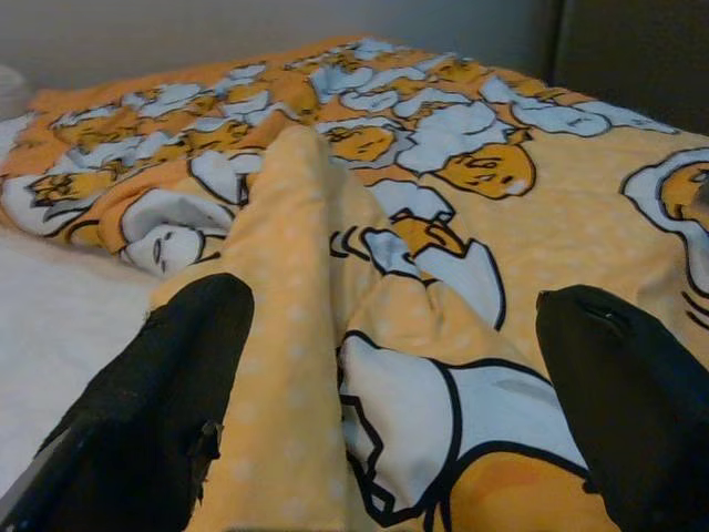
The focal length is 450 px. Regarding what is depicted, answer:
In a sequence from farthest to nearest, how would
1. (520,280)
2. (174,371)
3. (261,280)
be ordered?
(520,280), (261,280), (174,371)

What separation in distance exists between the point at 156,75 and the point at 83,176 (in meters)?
0.62

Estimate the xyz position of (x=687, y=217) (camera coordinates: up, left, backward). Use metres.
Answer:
(0.045, -0.289, -0.392)

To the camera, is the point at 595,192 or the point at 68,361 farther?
the point at 595,192

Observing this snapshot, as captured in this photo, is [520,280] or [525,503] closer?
[525,503]

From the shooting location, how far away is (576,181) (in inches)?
18.01

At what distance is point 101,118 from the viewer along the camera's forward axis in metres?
0.85

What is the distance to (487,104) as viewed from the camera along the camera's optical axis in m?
0.65

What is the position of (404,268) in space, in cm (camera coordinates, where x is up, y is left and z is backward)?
(0.0, -3.6, -34.2)

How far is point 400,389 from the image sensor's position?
260mm

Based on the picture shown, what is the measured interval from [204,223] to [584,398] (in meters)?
0.38

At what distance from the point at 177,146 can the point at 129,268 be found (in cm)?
28.3

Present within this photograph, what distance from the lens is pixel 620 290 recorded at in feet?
1.10

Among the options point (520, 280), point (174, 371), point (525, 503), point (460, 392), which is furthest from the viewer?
point (520, 280)

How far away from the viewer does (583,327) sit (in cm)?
8.3

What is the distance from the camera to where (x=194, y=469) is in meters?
0.07

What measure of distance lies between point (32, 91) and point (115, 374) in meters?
1.22

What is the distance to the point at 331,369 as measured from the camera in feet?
0.84

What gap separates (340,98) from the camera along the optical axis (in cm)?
77.6

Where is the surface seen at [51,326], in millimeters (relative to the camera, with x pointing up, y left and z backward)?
(-51, 274, -401)

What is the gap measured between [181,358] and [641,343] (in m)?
0.07

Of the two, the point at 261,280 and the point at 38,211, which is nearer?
the point at 261,280

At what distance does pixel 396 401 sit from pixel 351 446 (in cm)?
3.5
